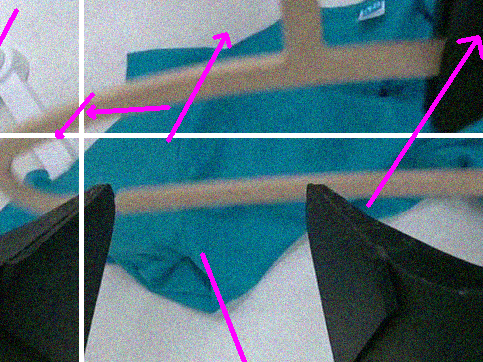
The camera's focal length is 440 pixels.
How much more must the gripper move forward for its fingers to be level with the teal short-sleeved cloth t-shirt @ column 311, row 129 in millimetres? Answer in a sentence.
In the gripper's forward direction, the gap from the tips to the teal short-sleeved cloth t-shirt @ column 311, row 129 measures 157 mm.
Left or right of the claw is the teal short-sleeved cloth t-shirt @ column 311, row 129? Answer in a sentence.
To reach the teal short-sleeved cloth t-shirt @ column 311, row 129, the hand has to go right.
